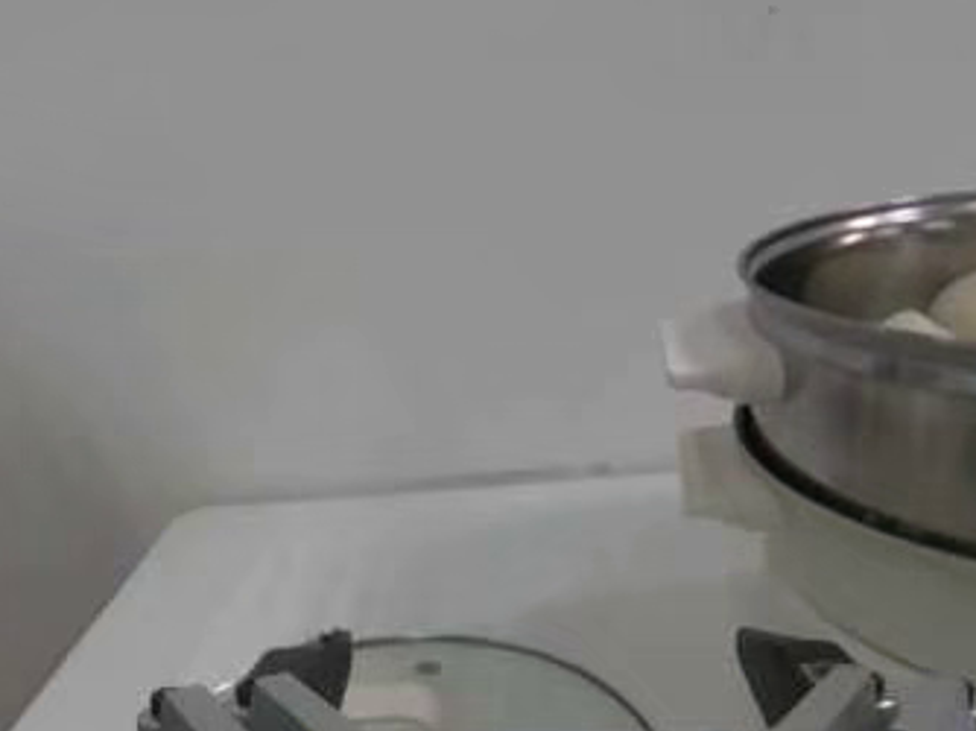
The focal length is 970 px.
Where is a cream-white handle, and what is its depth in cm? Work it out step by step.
Location: (717, 355)
Edges: (668, 367), (771, 347)
Apparent size = √((771 − 668)² + (367 − 347)²) = 105 px
True size ≈ 4.1 cm
Distance from the camera = focal length × true size ÷ apparent size = 970 × 4.1 ÷ 105 = 37.9 cm
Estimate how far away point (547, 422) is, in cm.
75.8
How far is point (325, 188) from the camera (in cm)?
70.2
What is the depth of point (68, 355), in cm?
76.0
